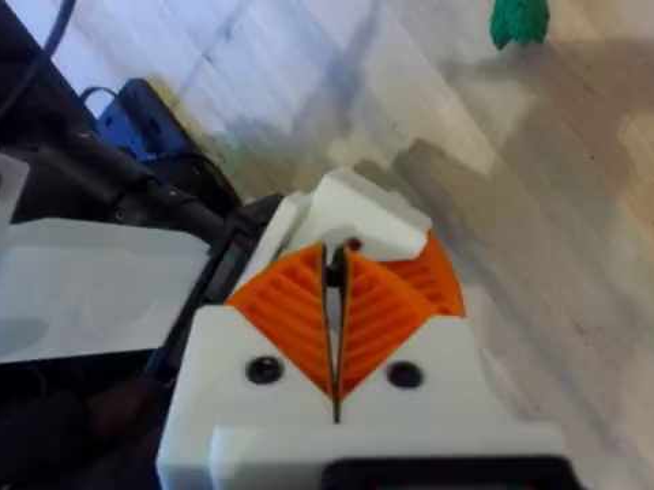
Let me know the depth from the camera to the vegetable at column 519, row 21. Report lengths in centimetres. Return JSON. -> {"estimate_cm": 29.9}
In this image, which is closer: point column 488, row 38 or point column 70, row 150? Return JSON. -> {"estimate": "point column 70, row 150"}
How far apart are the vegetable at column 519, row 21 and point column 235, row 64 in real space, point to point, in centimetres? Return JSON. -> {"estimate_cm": 21.8}
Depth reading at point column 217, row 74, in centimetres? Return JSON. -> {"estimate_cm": 41.1}
